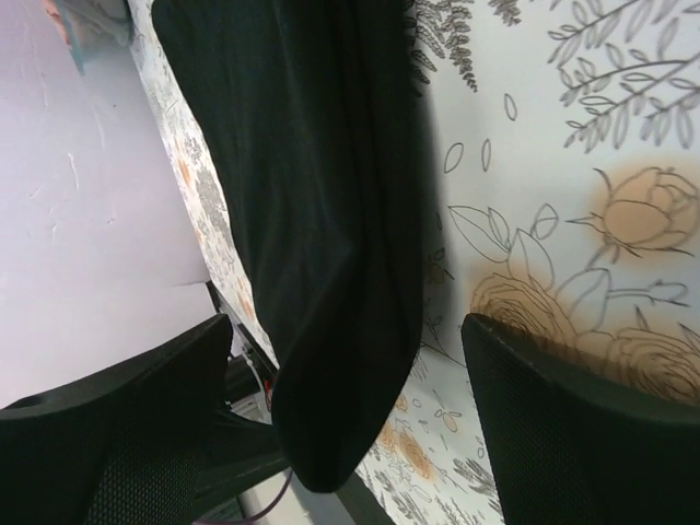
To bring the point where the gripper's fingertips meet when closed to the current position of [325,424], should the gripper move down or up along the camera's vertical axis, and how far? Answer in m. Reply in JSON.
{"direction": "down", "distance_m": 0.035}

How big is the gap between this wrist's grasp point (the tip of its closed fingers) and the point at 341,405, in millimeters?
29

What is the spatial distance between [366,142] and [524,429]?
8.9cm

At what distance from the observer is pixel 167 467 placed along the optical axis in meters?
0.100

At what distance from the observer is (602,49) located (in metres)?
0.081

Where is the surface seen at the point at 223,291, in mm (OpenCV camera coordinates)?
(-217, 41, 736)

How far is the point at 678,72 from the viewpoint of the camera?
0.237ft

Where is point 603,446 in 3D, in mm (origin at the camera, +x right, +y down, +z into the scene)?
(40, 28, 67)

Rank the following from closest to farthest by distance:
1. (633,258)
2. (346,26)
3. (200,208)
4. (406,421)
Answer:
(633,258) < (346,26) < (406,421) < (200,208)

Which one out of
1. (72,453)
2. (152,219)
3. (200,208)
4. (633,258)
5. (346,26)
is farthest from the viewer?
(152,219)

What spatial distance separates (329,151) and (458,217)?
45mm

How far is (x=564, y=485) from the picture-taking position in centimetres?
8.0

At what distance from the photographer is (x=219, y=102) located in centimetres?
25.7

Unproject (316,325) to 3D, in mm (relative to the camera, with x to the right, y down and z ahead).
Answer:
(-11, 19, 141)

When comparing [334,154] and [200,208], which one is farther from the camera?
[200,208]

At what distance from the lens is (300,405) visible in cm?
14.3

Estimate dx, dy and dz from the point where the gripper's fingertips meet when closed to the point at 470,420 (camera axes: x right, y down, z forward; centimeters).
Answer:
(5.1, 4.3, 2.5)

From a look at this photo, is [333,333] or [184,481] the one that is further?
[333,333]

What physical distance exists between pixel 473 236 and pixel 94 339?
2.730 feet

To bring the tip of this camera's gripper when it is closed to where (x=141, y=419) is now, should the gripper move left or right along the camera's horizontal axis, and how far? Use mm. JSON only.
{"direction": "left", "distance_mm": 41}

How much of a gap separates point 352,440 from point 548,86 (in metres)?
0.123

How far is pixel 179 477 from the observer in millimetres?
106

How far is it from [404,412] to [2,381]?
2.629ft

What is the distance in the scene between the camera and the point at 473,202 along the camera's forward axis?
0.417 feet

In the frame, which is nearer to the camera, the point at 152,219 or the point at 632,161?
the point at 632,161

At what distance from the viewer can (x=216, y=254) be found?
2.122 feet

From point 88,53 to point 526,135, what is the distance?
61.5 centimetres
